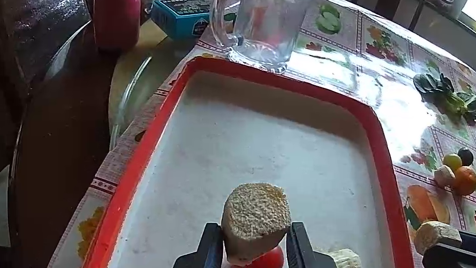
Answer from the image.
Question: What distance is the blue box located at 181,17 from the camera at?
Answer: Roughly 335 mm.

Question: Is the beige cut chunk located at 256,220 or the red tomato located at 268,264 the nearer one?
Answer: The beige cut chunk.

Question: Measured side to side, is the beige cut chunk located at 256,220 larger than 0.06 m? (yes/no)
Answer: No.

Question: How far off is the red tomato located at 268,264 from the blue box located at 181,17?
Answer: Roughly 320 mm.

